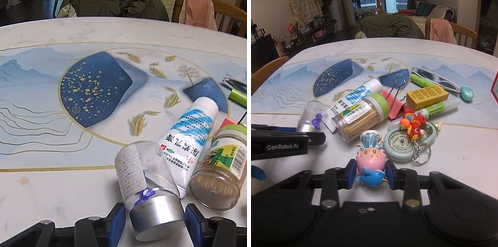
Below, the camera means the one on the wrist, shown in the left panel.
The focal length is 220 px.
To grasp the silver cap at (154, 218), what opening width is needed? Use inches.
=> about 1.3 inches
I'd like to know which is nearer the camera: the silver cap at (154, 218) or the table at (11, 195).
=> the silver cap
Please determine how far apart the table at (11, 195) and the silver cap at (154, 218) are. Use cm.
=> about 13.5 centimetres
